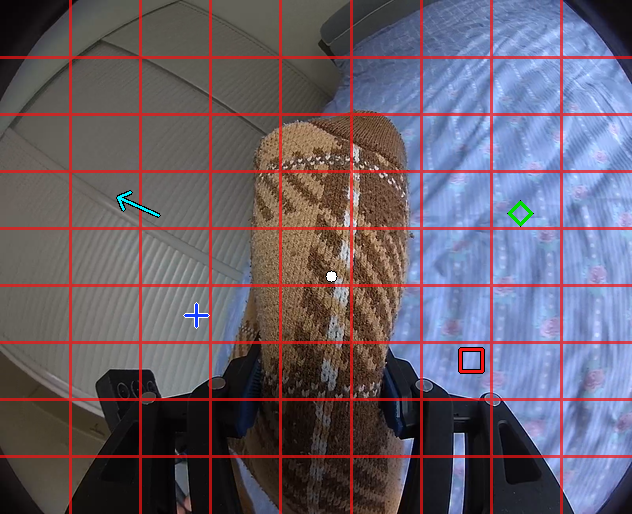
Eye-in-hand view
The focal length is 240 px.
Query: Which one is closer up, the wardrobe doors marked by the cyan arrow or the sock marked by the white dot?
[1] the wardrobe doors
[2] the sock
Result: [2]
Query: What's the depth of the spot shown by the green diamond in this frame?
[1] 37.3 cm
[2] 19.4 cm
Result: [2]
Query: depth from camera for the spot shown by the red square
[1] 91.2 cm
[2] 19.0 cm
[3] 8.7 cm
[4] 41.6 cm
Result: [2]
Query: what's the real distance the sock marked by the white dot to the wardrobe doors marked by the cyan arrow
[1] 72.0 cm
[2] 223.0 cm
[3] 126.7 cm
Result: [3]
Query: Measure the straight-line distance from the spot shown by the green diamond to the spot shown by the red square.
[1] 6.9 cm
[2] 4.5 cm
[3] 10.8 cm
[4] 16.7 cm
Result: [4]
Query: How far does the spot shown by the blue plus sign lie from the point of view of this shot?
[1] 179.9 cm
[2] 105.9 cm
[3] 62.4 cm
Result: [2]
